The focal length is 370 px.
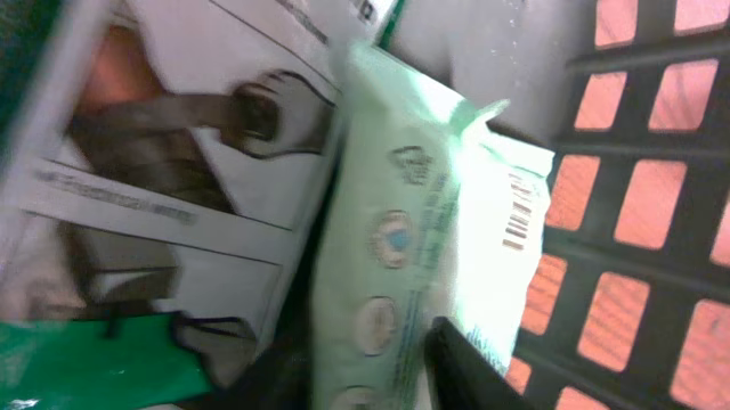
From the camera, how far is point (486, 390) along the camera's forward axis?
0.193 ft

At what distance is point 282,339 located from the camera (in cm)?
7.7

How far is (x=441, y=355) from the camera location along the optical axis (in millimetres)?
76

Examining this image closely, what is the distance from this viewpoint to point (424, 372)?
86 mm
